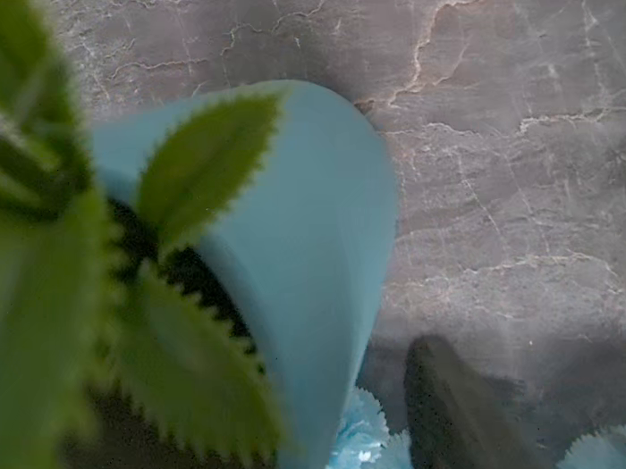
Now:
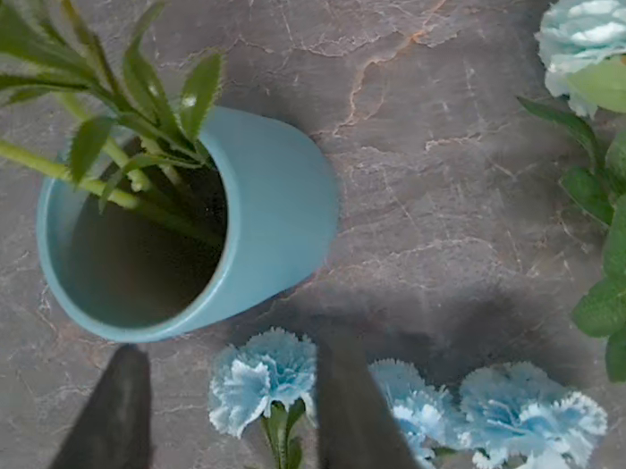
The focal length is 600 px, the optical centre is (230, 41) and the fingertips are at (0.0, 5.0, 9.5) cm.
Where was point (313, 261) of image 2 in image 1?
[364, 292]
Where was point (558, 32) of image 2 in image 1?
out of view
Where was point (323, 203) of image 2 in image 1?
[381, 205]
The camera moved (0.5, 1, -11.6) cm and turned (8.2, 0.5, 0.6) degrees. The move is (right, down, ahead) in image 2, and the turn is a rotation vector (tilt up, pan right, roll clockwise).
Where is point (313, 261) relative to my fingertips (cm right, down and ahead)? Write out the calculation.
Same point in image 1: (364, 292)
Lens distortion: small
With the camera's turn undone = (364, 292) rotated by (-8.2, -0.5, -0.6) degrees = (372, 398)
Parallax in y = 398 − 261 = 137 px
Pixels from centre = 398 − 41 = 357 px
Depth = (focal length × move down − pixels from centre × move ahead) ÷ parallax = (600 × 1 − 357 × (-11.6)) ÷ 137 = (600 − (-4141.2)) ÷ 137 = 4741.2 ÷ 137 = 34.6 cm
Right of the camera ≈ 4.8 cm
Down from the camera ≈ 11.9 cm
From the fingertips = (right, down, depth) − fingertips = (4.8, 11.9, 34.6) − (0.0, 5.0, 9.5) = (4.8, 6.9, 25.1) cm
Would the fingertips close on that exact spot? no
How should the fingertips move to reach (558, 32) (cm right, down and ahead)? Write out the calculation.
Same point in image 1: out of view, so can't triangulate
Estimated depth ≈ 29.9 cm
Right of the camera = (x − centre x) × depth ÷ focal length = (558 − 230) × 29.9 ÷ 600 = 16.3 cm
Down from the camera = (y − centre y) × depth ÷ focal length = (32 − 41) × 29.9 ÷ 600 = -0.4 cm
From the fingertips = (right, down, depth) − fingertips = (16.3, -0.4, 29.9) − (0.0, 5.0, 9.5) = (16.3, -5.4, 20.4) cm
Would the fingertips close on that exact spot? no
